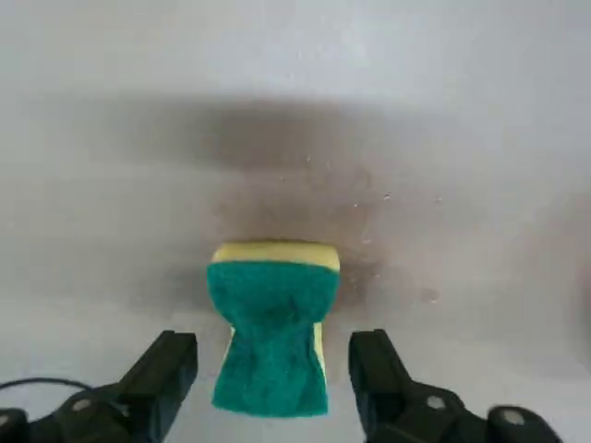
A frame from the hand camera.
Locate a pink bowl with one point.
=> I can't spot any pink bowl.
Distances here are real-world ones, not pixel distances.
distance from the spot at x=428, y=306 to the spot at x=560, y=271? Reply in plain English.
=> Measured point to point, the spot at x=428, y=306 and the spot at x=560, y=271 are 8.1 centimeters apart.
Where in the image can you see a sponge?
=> x=272, y=323
